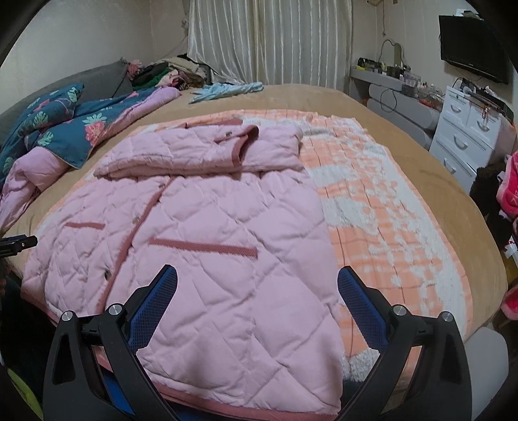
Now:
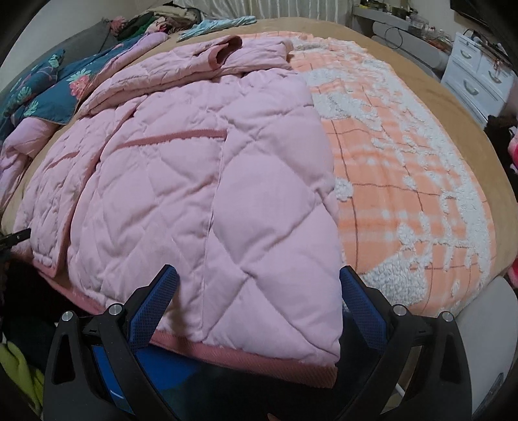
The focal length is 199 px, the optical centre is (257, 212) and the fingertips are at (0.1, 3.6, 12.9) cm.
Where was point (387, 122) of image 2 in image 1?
[382, 224]
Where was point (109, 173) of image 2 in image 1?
[150, 269]
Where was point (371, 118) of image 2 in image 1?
[370, 222]
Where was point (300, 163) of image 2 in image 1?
[316, 285]
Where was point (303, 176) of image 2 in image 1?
[317, 294]
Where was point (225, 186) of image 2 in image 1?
[261, 302]
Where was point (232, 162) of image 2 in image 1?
[264, 280]
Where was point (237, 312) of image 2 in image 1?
[273, 387]
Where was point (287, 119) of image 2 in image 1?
[306, 243]
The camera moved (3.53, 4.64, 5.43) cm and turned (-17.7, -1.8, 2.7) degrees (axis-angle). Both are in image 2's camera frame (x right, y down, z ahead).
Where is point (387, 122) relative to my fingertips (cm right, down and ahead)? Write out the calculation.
Match in image 1: (382, 224)
Lens distortion: too large to triangulate
Estimated depth ~ 20.3 cm
Right of the camera ~ 17.2 cm
Down from the camera ~ -12.0 cm
From the fingertips = (right, down, depth) - fingertips = (17.2, -12.0, 20.3) - (0.1, 3.6, 12.9) = (17.1, -15.6, 7.4) cm
Would closing now pinch that exact spot? no
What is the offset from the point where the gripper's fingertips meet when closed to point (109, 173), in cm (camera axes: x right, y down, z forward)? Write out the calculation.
Match in image 1: (150, 269)
Lens distortion: too large to triangulate
Estimated depth ~ 16.1 cm
Right of the camera ~ -15.3 cm
Down from the camera ~ -4.1 cm
From the fingertips = (right, down, depth) - fingertips = (-15.3, -4.1, 16.1) - (0.1, 3.6, 12.9) = (-15.4, -7.7, 3.2) cm
Would closing now pinch that exact spot? no
